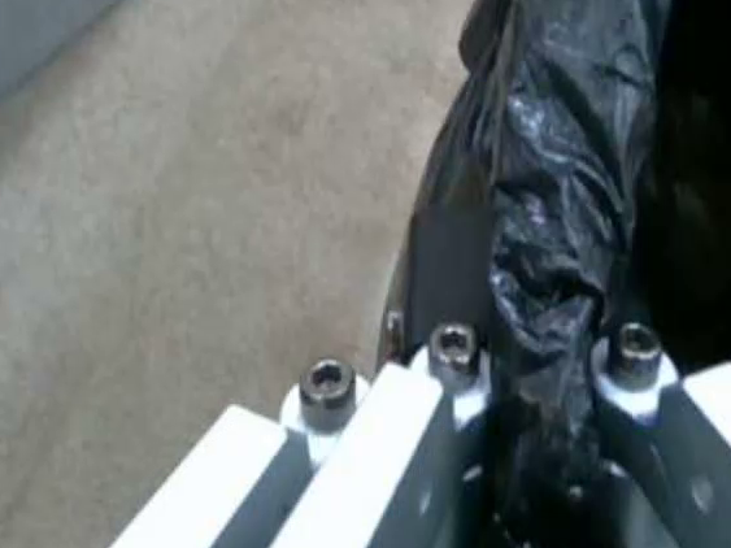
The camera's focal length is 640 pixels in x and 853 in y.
How far does pixel column 322, row 518 sit from pixel column 474, row 170, in mm?
62
How far does pixel column 194, row 407 sit from pixel column 238, row 208, in mm?
145
How far does pixel column 279, row 85 sit from pixel column 408, row 161, in mm?
146
Which one's nearer, pixel column 722, row 469 or pixel column 238, row 208?
pixel column 722, row 469
